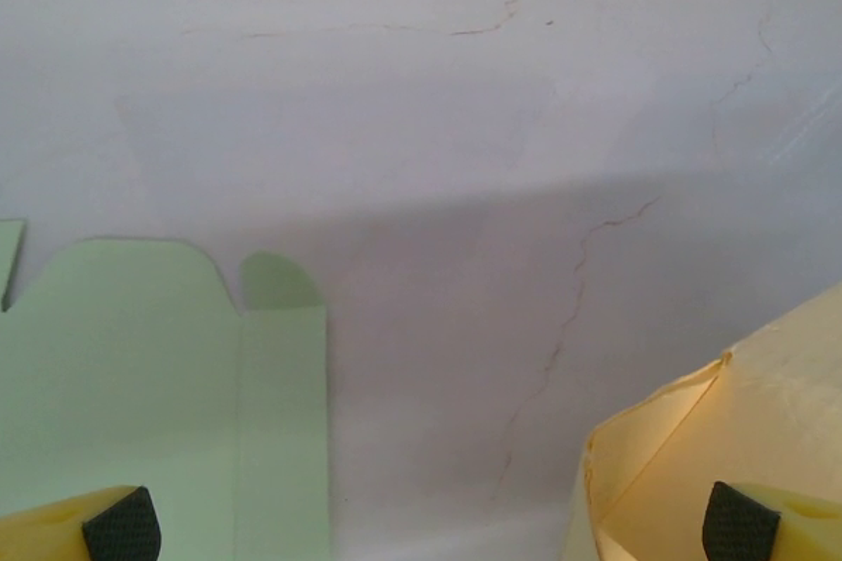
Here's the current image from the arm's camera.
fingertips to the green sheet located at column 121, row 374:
8 inches
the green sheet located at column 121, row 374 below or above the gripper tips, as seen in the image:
above
